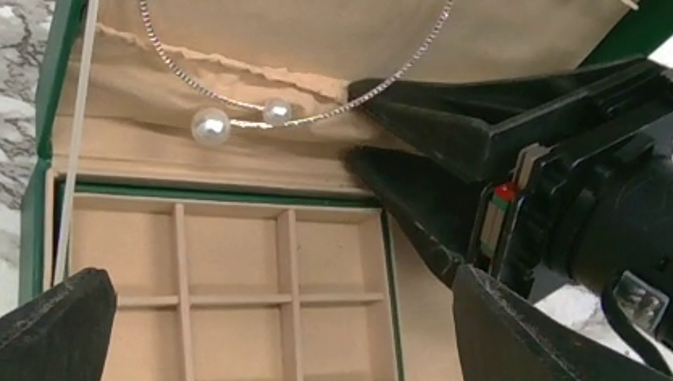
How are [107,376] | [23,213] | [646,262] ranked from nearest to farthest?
[646,262] → [107,376] → [23,213]

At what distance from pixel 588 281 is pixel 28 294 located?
0.706 ft

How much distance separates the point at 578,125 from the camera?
10.53 inches

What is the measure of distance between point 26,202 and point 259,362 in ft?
0.391

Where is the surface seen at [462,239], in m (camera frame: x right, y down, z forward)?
(0.051, 0.020, 0.288)

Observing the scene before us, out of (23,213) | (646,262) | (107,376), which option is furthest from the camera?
(23,213)

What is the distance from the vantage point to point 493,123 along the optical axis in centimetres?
27.3

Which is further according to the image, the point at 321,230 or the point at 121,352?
the point at 321,230

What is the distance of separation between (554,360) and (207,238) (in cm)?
22.2

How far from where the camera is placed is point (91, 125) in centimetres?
26.9

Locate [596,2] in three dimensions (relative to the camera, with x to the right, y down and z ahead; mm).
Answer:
(96, -70, 262)

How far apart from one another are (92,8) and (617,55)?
0.667 ft

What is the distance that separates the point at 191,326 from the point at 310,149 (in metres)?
0.092

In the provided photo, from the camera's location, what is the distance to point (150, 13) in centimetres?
22.6

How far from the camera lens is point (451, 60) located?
0.923ft

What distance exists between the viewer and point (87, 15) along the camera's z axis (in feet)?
0.678

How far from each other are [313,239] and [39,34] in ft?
0.543

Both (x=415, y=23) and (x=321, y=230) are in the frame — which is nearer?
(x=415, y=23)

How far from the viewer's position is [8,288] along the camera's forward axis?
0.300 m

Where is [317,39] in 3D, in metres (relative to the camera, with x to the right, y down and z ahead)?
(-0.007, -0.055, 0.254)

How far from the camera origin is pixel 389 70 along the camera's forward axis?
0.909 feet

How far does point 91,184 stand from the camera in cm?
27.2

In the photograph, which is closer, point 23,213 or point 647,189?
point 647,189
